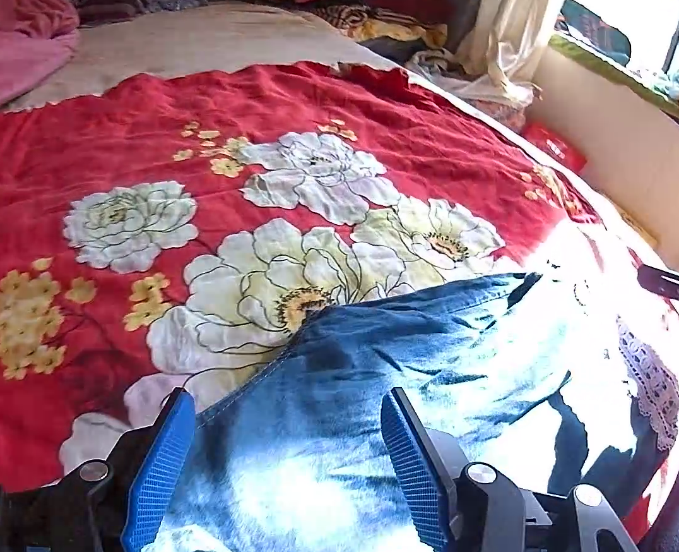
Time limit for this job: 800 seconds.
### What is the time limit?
The time limit is 800 seconds.

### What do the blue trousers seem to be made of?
Denim fabric

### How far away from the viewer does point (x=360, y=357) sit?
About 20.8 cm.

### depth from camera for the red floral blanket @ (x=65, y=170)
About 32.5 cm.

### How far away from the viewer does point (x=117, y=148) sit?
About 36.1 cm.

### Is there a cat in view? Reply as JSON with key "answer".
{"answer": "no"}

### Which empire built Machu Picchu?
The Inca Empire

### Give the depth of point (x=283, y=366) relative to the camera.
About 19.0 cm.

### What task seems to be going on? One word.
Folding

